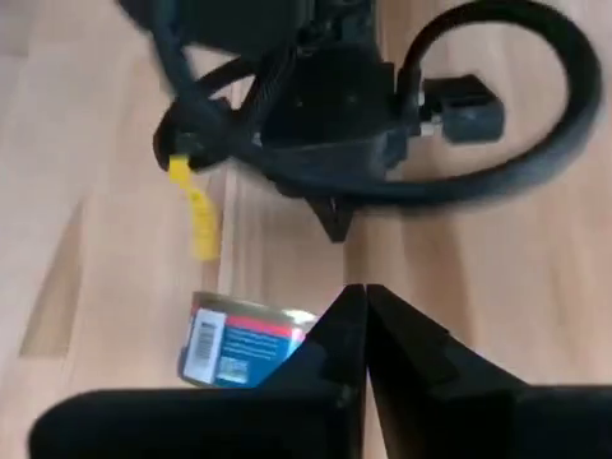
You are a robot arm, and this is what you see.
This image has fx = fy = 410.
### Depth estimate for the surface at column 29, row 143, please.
32.6 cm

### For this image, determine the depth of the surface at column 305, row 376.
6.0 cm

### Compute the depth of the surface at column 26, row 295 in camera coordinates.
28.5 cm

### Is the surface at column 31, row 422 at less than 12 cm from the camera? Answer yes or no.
no

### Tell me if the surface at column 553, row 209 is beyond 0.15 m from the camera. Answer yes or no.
yes

